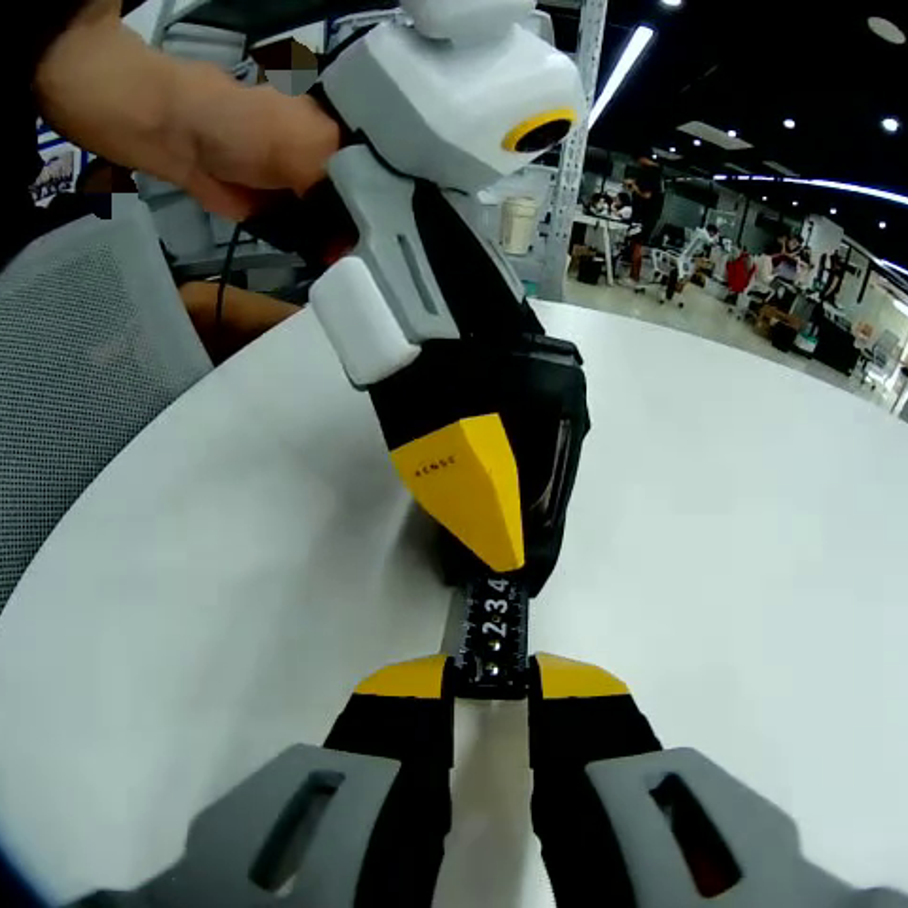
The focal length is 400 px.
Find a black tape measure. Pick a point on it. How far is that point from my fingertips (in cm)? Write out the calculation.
Where the fingertips would meet: at (509, 650), depth ≈ 12.5 cm
Black tape measure: at (492, 661), depth ≈ 11.5 cm
Forward = object depth - fingertip depth = 11.5 - 12.5 = -1.0 cm
Right of the fingertips ≈ -0.6 cm
Down from the fingertips ≈ -0.1 cm
Straight-line distance = √(forward² + right² + down²) = √((-1.0)² + (-0.6)² + (-0.1)²) = 1.2 cm
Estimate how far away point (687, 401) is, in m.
0.32
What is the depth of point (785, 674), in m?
0.13
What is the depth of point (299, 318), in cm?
37.8
